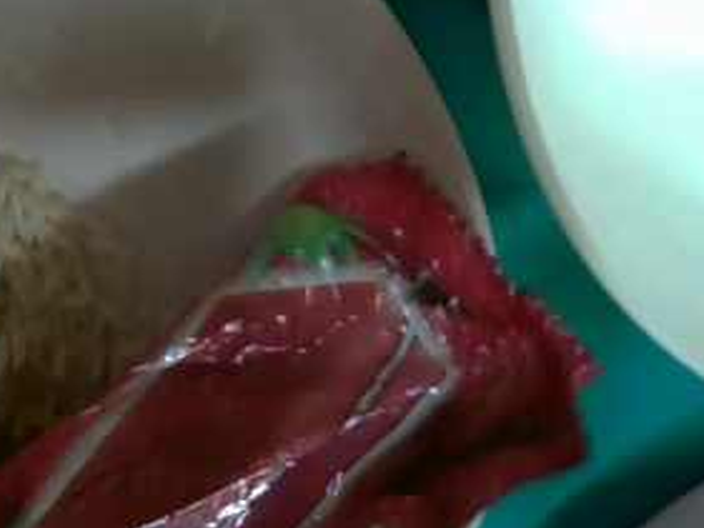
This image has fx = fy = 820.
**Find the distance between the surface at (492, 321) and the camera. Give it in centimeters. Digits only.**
10.4

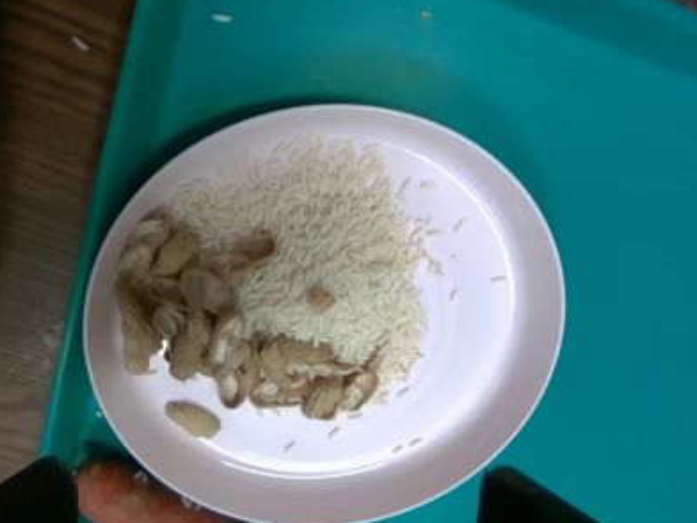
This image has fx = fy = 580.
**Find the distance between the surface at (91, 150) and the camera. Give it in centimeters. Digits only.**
20.5

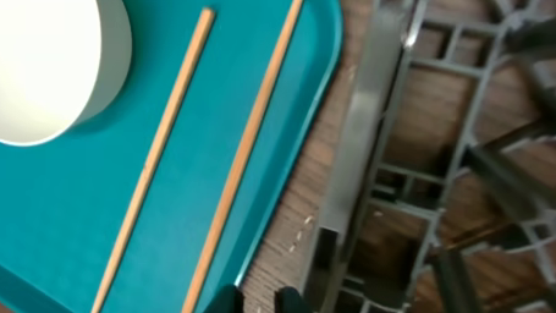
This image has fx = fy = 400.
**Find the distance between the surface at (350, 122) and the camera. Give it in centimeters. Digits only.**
13.5

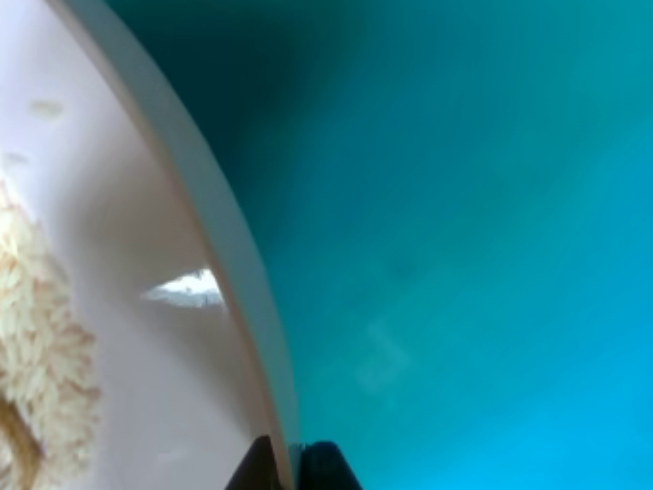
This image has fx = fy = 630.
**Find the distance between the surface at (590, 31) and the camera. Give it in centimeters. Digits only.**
13.1

